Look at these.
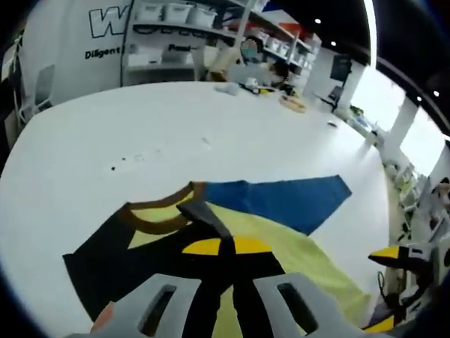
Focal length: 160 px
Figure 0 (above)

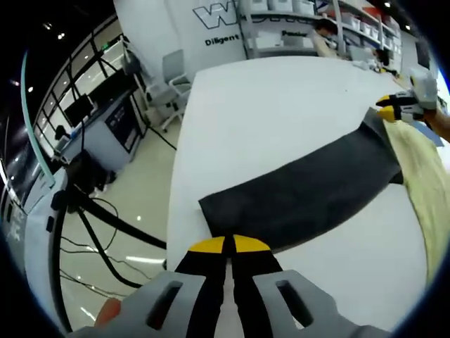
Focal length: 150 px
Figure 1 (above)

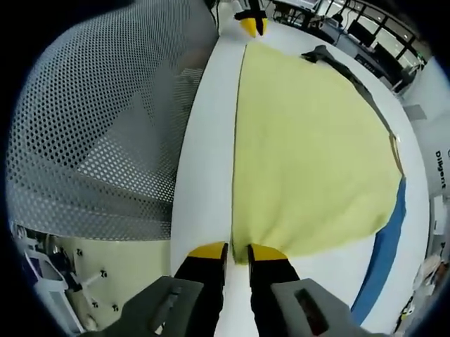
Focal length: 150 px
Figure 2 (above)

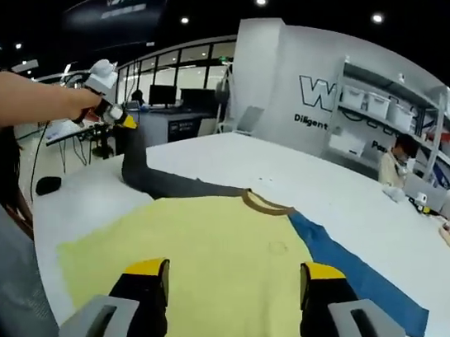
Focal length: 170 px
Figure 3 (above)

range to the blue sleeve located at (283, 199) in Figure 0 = 0.300 metres
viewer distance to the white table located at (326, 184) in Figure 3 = 0.572 metres
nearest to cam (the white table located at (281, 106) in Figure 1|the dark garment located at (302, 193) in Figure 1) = The dark garment
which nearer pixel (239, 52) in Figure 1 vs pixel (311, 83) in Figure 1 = Pixel (311, 83) in Figure 1
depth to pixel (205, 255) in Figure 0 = 0.078 metres
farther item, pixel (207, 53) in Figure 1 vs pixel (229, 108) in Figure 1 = Pixel (207, 53) in Figure 1
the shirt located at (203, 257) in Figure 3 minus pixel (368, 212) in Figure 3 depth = -0.171 metres
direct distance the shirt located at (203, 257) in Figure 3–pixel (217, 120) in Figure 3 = 2.604 metres
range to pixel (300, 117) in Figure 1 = 0.252 metres
